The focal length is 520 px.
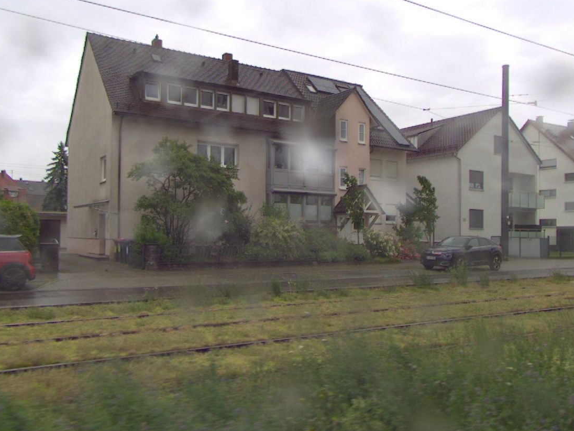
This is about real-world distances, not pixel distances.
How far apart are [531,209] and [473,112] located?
924cm

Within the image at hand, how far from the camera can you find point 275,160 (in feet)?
112

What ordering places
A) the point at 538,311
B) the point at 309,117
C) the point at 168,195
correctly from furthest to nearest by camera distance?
the point at 309,117, the point at 168,195, the point at 538,311

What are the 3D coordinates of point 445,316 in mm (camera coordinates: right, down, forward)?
(2755, 1713, 9391)

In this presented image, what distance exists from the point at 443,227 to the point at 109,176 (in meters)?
25.8

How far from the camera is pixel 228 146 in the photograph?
2799cm

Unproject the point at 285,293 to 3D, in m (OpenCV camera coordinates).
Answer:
(-0.05, 1.74, 11.93)

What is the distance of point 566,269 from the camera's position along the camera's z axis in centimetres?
2005

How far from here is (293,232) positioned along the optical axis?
24330mm

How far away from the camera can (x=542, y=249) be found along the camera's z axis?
3592 cm

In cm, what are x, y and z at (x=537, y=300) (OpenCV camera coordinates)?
(555, 183, 1218)

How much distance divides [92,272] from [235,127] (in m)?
13.6

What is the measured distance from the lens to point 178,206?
20664mm

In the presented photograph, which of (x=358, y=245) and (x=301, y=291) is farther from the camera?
(x=358, y=245)

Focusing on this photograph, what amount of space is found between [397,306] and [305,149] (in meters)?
22.7

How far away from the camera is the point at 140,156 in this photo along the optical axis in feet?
80.2

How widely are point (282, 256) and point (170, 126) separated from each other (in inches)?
335

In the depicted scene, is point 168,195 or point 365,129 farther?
point 365,129

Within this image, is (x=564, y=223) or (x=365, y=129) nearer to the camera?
(x=365, y=129)

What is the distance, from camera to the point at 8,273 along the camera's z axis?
12774 millimetres

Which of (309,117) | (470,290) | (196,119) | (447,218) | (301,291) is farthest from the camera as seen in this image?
(447,218)

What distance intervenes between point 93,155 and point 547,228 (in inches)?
1693

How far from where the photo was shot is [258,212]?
2835cm
